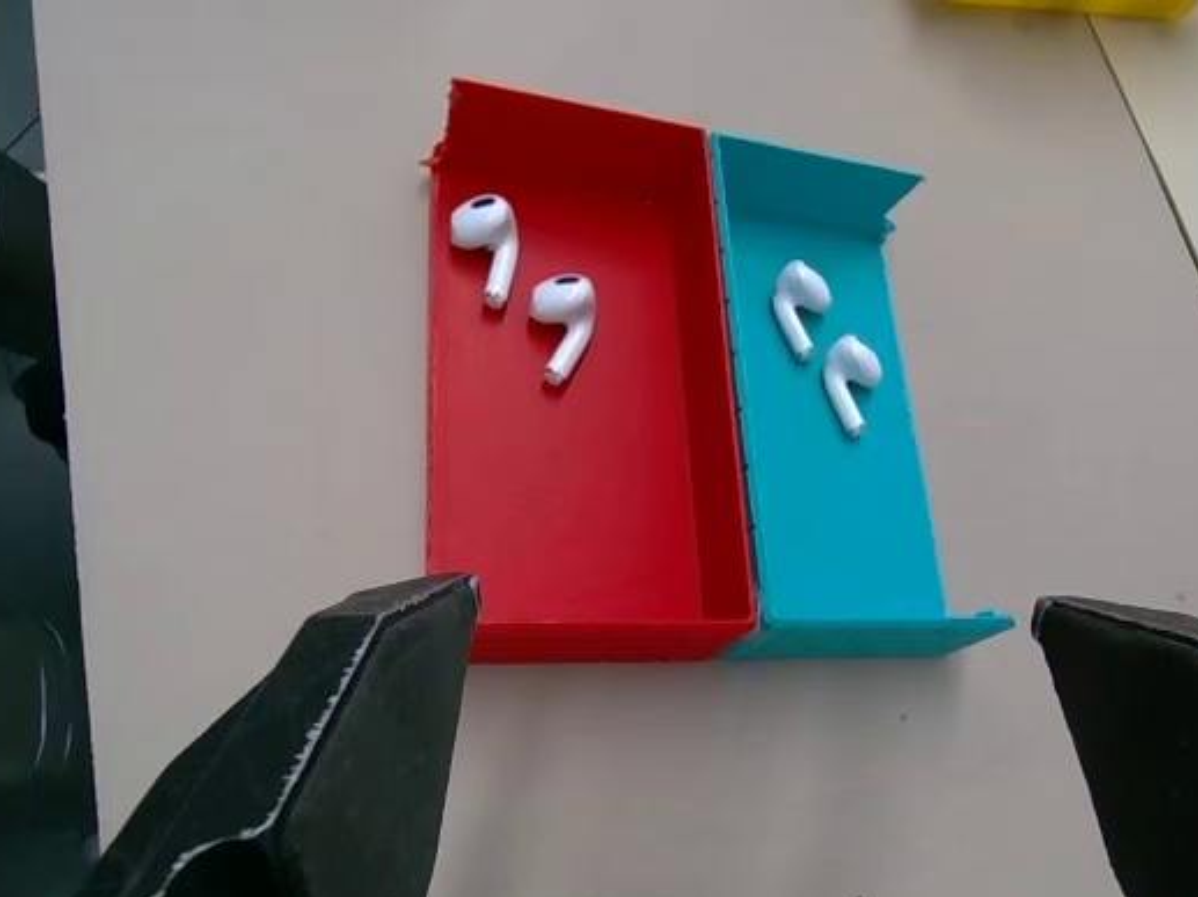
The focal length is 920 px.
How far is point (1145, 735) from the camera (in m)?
0.082
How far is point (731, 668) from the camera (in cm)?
23.6
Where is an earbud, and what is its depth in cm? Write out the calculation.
Position in the image: (800, 288)
Opposite edges: (785, 337), (813, 269)
Apparent size = sqrt((813 - 785)^2 + (337 - 269)^2) = 74 px
Actual size: about 2.3 cm
Depth = focal length * actual size / apparent size = 920 * 2.3 / 74 = 28.6 cm
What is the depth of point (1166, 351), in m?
0.342
